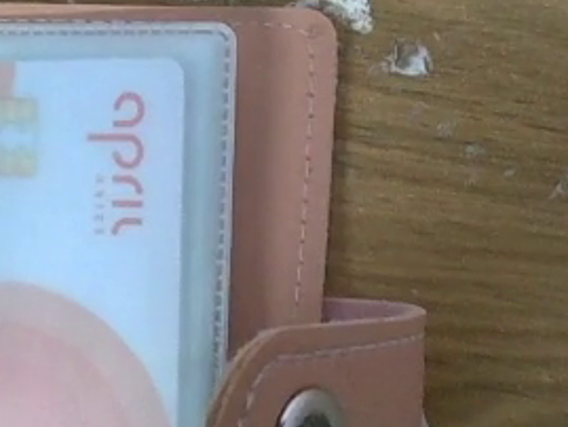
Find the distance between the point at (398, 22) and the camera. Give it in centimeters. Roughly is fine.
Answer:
12 centimeters.
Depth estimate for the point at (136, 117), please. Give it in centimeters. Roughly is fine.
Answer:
12 centimeters.
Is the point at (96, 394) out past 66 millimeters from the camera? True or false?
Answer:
True.
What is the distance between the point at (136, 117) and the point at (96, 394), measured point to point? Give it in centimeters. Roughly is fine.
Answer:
4 centimeters.
